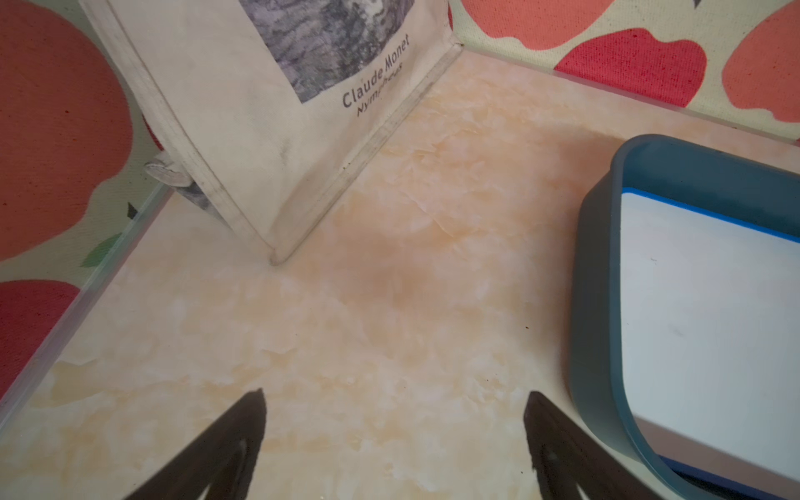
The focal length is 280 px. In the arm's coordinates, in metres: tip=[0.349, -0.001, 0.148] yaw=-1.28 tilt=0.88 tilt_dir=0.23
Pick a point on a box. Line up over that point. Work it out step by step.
Box: at (593, 303)
Going straight down, the gripper lands at: (383, 388)
Offset right in the image ≈ 0.152 m
Offset up in the image ≈ 0.054 m
Image right, in the arm's axes = (cos(yaw), sin(yaw)) = (cos(-1.28), sin(-1.28)) = (0.287, -0.958)
Image up, in the arm's axes = (-sin(yaw), cos(yaw)) = (0.958, 0.287)
Move = offset right × image right + offset up × image up = 0.152 × (0.287, -0.958) + 0.054 × (0.958, 0.287) = (0.095, -0.130) m
Goal = tip + move = (0.349, -0.001) + (0.095, -0.130) = (0.444, -0.131) m
Distance to move = √(0.095² + (-0.130)²) = 0.161 m
Lined up already (within 0.02 m)? 0.161 ≥ 0.02, so no
